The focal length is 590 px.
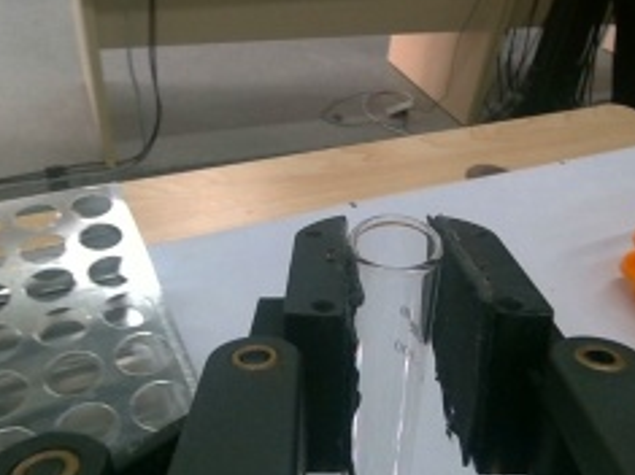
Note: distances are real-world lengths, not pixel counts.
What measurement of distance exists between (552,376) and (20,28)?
269.7cm

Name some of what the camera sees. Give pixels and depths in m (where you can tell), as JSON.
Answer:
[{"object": "clear glass test tube", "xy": [390, 381]}, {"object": "metal rack", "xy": [1, 341], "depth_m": 0.207}]

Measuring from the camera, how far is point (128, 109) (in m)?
1.676

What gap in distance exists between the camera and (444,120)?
78.51 inches

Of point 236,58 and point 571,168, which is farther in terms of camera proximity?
point 236,58

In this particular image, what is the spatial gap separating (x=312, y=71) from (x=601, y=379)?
89.47 inches

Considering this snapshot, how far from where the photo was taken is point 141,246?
0.254 meters

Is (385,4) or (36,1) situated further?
(36,1)

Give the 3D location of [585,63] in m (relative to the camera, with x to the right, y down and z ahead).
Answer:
(0.669, -0.435, 1.462)

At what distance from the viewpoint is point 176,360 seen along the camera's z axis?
8.19 inches

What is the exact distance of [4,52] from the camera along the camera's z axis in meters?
2.153

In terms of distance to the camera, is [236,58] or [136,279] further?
[236,58]

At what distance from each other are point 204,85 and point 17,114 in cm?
60.3

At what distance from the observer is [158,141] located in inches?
68.76

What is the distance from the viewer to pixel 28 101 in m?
1.885

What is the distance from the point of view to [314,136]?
6.091ft

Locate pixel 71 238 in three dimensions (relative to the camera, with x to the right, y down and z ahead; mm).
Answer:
(-105, 1, 253)

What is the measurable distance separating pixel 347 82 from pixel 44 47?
1129 mm
